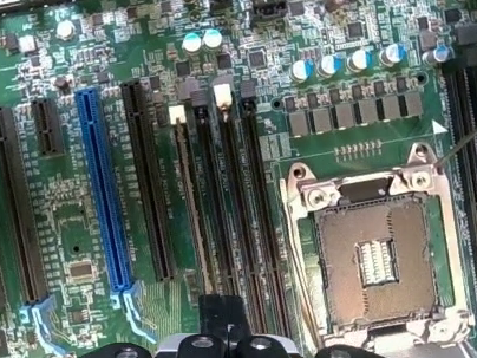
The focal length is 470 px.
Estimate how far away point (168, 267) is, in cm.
20.7
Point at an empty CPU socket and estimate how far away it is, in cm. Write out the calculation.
Location: (373, 256)
Endpoints: (364, 175), (390, 347)
Size in the image = sqrt((390 - 364)^2 + (347 - 175)^2) = 174 px
Actual size: about 7.9 cm
Depth = focal length * actual size / size in the image = 470 * 7.9 / 174 = 21.3 cm
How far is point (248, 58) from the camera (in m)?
0.211
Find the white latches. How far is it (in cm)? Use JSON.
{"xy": [177, 114], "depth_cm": 19.2}
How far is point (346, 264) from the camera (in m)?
0.212
